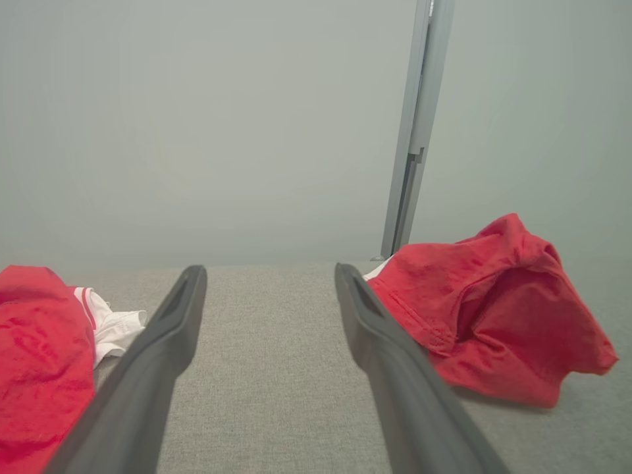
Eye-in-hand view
### Find the depth of the spot at column 252, row 151. I need it in cm.
66.5 cm

### Find the depth of the spot at column 461, row 138. I need it in cm.
75.3 cm

### Find the depth of the spot at column 254, row 112. I need it in cm.
63.9 cm

### Find the depth of the spot at column 565, row 340. I need it in cm.
23.4 cm

### Find the depth of the spot at column 11, row 309. I need it in cm.
24.3 cm

### Find the depth of the spot at column 484, row 357. I need it in cm.
25.2 cm

